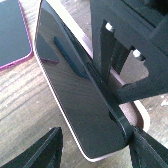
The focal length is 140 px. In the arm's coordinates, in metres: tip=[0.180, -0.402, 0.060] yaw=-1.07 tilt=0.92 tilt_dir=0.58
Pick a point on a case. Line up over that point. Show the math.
Case: pixel (141, 117)
Where the gripper would land: (97, 137)
Gap right in the picture ≈ 0.032 m
Gap up in the picture ≈ 0.010 m
Picture right, in the arm's axes = (cos(yaw), sin(yaw)) = (cos(-1.07), sin(-1.07)) = (0.480, -0.877)
Picture up, in the arm's axes = (-sin(yaw), cos(yaw)) = (0.877, 0.480)
Move = gap right · picture right + gap up · picture up = 0.032 · (0.480, -0.877) + 0.010 · (0.877, 0.480) = (0.024, -0.023) m
Goal = tip + move = (0.180, -0.402) + (0.024, -0.023) = (0.204, -0.425) m
Length of the move = √(0.024² + (-0.023)²) = 0.033 m
Already lined up (within 0.02 m)? 0.033 ≥ 0.02, so no
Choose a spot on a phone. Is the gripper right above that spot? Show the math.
Phone: pixel (76, 91)
Where the gripper would land: (97, 137)
Gap right in the picture ≈ -0.017 m
Gap up in the picture ≈ 0.036 m
Picture right, in the arm's axes = (cos(yaw), sin(yaw)) = (cos(-1.07), sin(-1.07)) = (0.480, -0.877)
Picture up, in the arm's axes = (-sin(yaw), cos(yaw)) = (0.877, 0.480)
Move = gap right · picture right + gap up · picture up = -0.017 · (0.480, -0.877) + 0.036 · (0.877, 0.480) = (0.023, 0.032) m
Goal = tip + move = (0.180, -0.402) + (0.023, 0.032) = (0.203, -0.370) m
Length of the move = √(0.023² + 0.032²) = 0.039 m
Lined up (within 0.02 m)? 0.039 ≥ 0.02, so no
